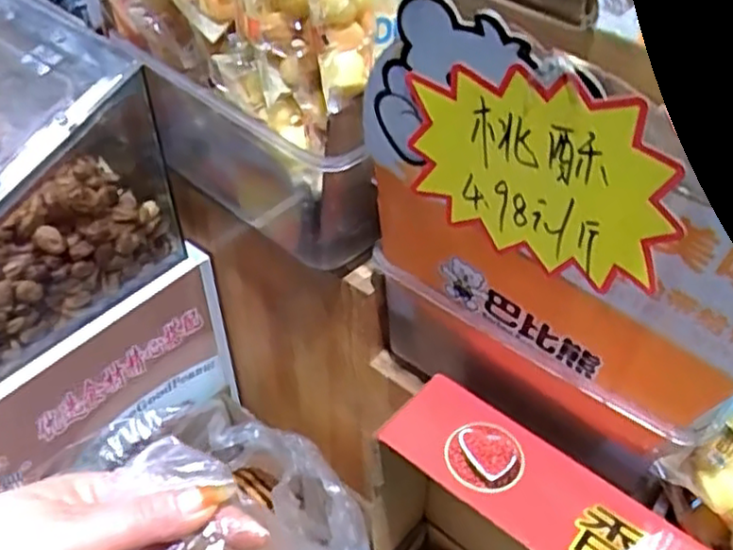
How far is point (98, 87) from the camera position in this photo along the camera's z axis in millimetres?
615

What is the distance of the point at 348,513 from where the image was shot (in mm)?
714

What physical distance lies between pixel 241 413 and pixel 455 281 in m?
0.439

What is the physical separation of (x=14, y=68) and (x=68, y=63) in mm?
59

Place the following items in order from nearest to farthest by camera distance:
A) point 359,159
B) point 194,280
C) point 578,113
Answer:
point 578,113 → point 359,159 → point 194,280

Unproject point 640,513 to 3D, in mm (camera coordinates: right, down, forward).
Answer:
(202, 176, 510)

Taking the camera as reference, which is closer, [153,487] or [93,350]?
[153,487]

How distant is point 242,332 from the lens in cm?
85.9

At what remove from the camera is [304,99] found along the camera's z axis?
0.551m

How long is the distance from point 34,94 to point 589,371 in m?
0.571

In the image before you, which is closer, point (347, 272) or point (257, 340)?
point (347, 272)

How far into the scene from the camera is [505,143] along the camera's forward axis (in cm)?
39.2

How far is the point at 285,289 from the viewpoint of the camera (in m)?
0.707

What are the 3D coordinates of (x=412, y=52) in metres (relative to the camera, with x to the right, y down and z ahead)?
(0.027, -0.130, 0.406)

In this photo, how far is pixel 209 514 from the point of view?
0.989ft

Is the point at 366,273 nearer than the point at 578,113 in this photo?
No

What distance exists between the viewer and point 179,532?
29.4 centimetres

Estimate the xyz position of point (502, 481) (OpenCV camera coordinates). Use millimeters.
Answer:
(103, 156, 523)

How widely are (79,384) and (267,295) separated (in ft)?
0.694

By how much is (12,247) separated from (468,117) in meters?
0.460

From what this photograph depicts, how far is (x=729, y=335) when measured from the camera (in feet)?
1.283

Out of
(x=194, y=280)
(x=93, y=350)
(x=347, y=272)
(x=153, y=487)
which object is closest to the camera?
(x=153, y=487)

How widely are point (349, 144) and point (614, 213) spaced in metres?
0.219
